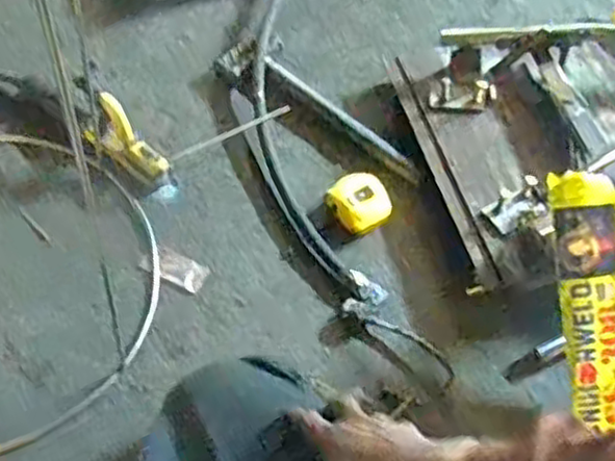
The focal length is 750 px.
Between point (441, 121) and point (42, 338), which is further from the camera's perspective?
point (441, 121)

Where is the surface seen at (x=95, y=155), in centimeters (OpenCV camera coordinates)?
(-27.3, -9.6, 93.5)

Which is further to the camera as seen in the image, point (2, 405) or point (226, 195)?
point (226, 195)

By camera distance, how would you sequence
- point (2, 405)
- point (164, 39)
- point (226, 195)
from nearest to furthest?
point (2, 405) → point (226, 195) → point (164, 39)

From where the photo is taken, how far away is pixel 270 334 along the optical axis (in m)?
0.86

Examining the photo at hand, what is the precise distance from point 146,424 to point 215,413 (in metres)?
0.15

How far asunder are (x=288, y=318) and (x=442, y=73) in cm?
40.1

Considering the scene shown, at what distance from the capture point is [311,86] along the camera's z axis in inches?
41.14

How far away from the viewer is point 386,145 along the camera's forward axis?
3.258 feet

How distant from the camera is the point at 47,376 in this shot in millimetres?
790

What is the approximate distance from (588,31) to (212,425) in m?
0.73

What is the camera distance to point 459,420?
0.82 metres

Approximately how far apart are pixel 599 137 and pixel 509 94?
123 millimetres

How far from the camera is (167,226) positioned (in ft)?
2.99

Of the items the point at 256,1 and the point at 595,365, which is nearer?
the point at 595,365

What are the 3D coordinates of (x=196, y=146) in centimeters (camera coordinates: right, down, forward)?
(-15.1, -11.2, 99.3)

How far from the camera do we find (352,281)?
89.8 cm

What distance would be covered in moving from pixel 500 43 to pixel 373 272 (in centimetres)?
36.1

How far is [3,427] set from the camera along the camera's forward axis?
75.2 centimetres

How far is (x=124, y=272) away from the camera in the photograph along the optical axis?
867mm

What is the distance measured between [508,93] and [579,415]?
423 mm

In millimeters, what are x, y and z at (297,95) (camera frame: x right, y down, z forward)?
(-18, -181, 1021)

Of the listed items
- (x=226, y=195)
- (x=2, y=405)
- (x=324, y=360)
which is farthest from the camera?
(x=226, y=195)
